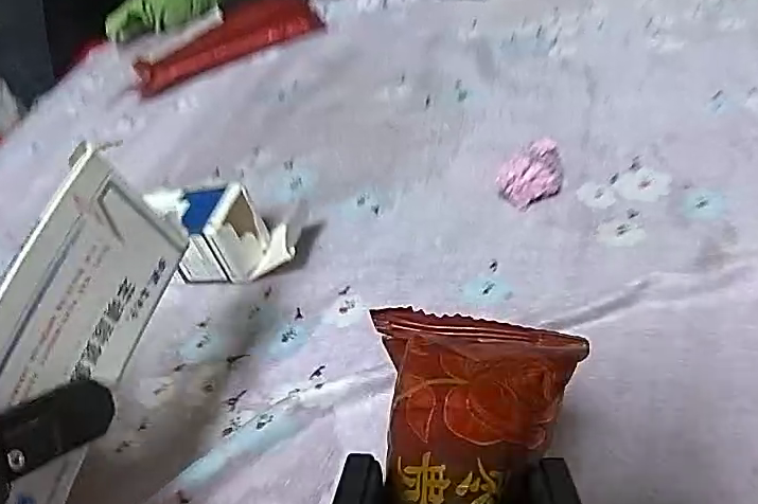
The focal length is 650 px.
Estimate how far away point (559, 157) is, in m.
0.315
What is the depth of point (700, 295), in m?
0.236
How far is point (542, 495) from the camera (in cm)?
10.4
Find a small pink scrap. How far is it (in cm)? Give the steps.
Position in the image: (529, 175)
Endpoints: (500, 190), (560, 159)
Span in pixels = sqrt((560 - 500)^2 + (190 - 159)^2) = 68 px
Physical span: about 3.1 cm
Depth = focal length * physical span / span in pixels = 650 * 3.1 / 68 = 29.6 cm
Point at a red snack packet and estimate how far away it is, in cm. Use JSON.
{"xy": [476, 399], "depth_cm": 12.4}
